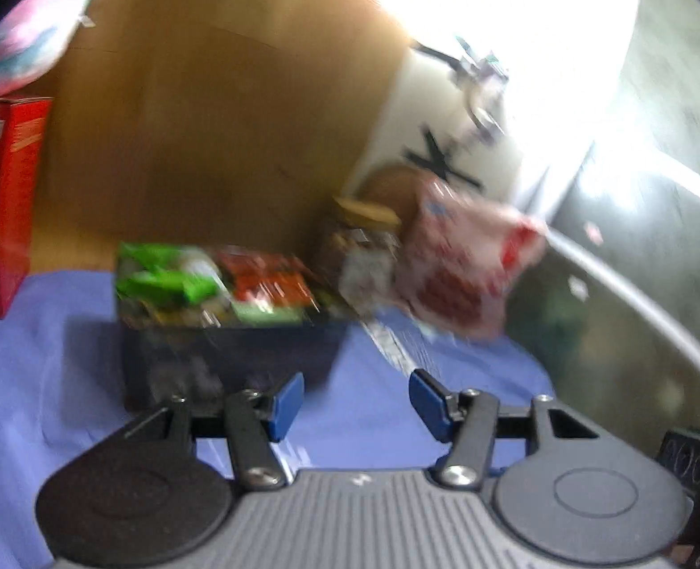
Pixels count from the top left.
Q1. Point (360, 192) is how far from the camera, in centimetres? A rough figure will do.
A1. 48 centimetres

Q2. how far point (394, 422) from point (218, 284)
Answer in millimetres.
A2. 208 millimetres

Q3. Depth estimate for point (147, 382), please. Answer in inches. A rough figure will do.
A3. 8 inches

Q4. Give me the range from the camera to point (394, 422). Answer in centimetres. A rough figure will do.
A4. 30 centimetres

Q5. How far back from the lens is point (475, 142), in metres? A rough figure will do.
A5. 0.49 metres

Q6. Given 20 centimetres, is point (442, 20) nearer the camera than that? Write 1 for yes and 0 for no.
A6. 0

